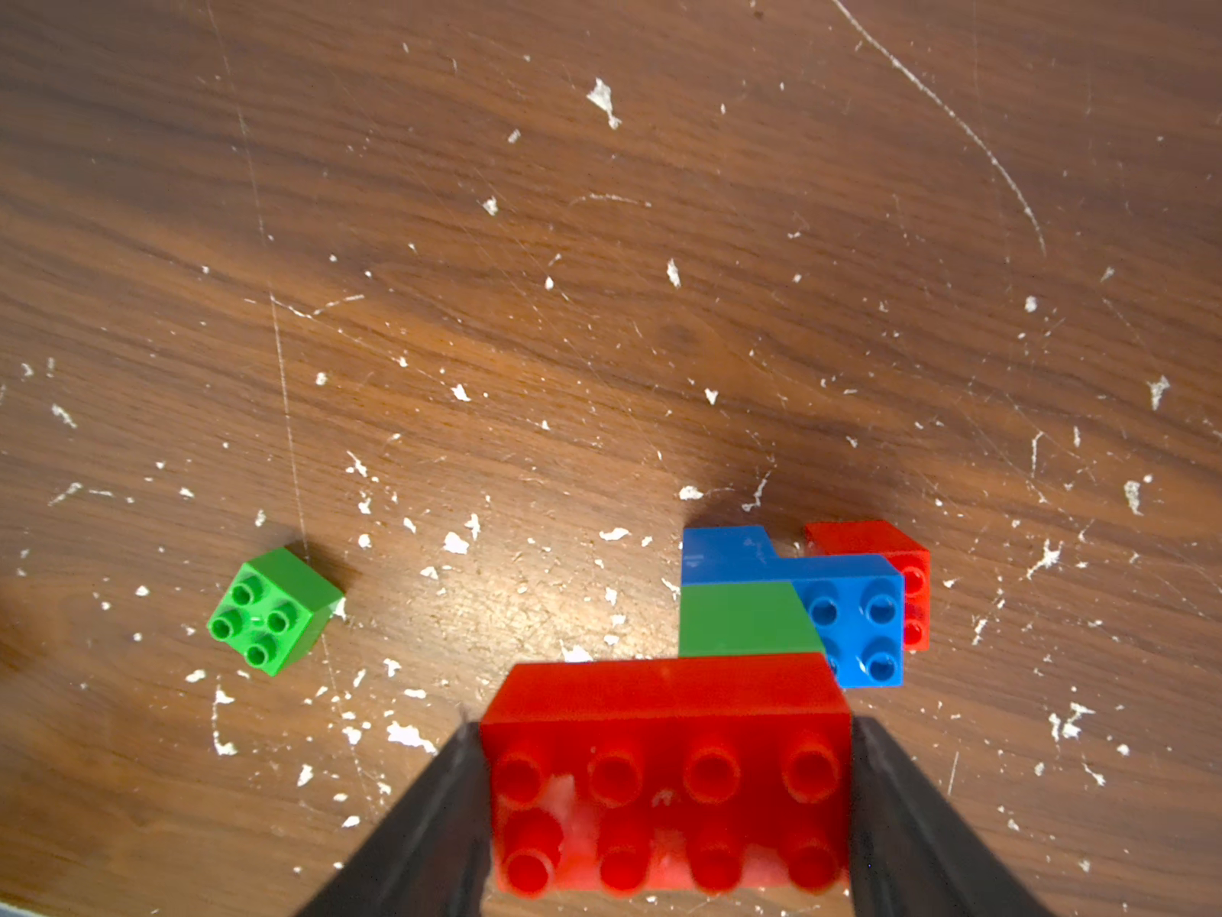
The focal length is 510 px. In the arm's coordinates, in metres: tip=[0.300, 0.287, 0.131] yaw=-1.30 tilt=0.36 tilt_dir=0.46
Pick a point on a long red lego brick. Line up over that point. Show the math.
Long red lego brick: at (667, 769)
Where the gripper would land: (657, 755)
Offset right in the image ~ 0.003 m
Offset up in the image ~ 0.006 m, after correcting for the viewing angle (in raw pixels, the point is below the landing spot)
Image right, in the arm's axes = (cos(yaw), sin(yaw)) = (cos(-1.30), sin(-1.30)) = (0.267, -0.964)
Image up, in the arm's axes = (-sin(yaw), cos(yaw)) = (0.964, 0.267)
Move = offset right * image right + offset up * image up = 0.003 * (0.267, -0.964) + 0.006 * (0.964, 0.267) = (0.007, -0.001) m
Goal = tip + move = (0.300, 0.287) + (0.007, -0.001) = (0.307, 0.286) m
Distance to move = sqrt(0.007**2 + (-0.001)**2) = 0.007 m
Lined up before the move (within 0.02 m)? 0.007 < 0.02, so yes
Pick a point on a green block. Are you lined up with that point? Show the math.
Green block: at (280, 603)
Where the gripper would land: (657, 755)
Offset right in the image ~ -0.151 m
Offset up in the image ~ -0.012 m, after correcting for the viewing angle (in raw pixels, the point is above the landing spot)
Image right, in the arm's axes = (cos(yaw), sin(yaw)) = (cos(-1.30), sin(-1.30)) = (0.267, -0.964)
Image up, in the arm's axes = (-sin(yaw), cos(yaw)) = (0.964, 0.267)
Move = offset right * image right + offset up * image up = -0.151 * (0.267, -0.964) + (-0.012) * (0.964, 0.267) = (-0.052, 0.142) m
Goal = tip + move = (0.300, 0.287) + (-0.052, 0.142) = (0.248, 0.429) m
Distance to move = sqrt((-0.052)**2 + 0.142**2) = 0.151 m
Lined up (within 0.02 m)? 0.151 >= 0.02, so no
